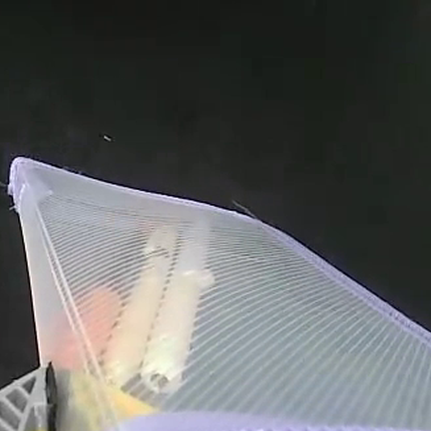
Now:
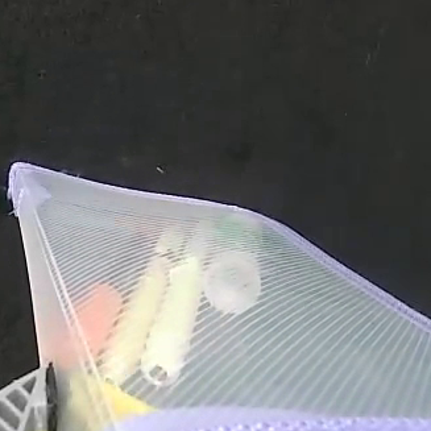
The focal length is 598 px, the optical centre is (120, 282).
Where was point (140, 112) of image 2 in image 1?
[80, 83]
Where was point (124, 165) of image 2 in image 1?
[69, 138]
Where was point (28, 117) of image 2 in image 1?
out of view
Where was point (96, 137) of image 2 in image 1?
[38, 112]
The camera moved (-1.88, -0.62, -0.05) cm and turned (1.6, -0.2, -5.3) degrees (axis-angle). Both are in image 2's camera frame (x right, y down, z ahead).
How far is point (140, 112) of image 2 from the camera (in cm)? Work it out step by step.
In image 1: (80, 83)
Lens distortion: small
With the camera's turn undone = (80, 83) rotated by (-1.6, 0.2, 5.3) degrees = (100, 99)
Shift in x = 100 − 140 = -40 px
Pixels from centre = 100 − 120 = -20 px
Depth = (focal length × move right − pixels from centre × move ahead) ÷ shift = (598 × (-1.88) − (-20) × (-0.05)) ÷ (-40) = (-1124.24 − 1) ÷ (-40) = -1125.24 ÷ (-40) = 28.1 cm
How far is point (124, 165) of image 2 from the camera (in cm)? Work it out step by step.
In image 1: (69, 138)
Lens distortion: small
With the camera's turn undone = (69, 138) rotated by (-1.6, 0.2, 5.3) degrees = (84, 152)
Shift in x = 84 − 124 = -40 px
Pixels from centre = 84 − 120 = -36 px
Depth = (focal length × move right − pixels from centre × move ahead) ÷ shift = (598 × (-1.88) − (-36) × (-0.05)) ÷ (-40) = (-1124.24 − 1.8) ÷ (-40) = -1126.04 ÷ (-40) = 28.2 cm
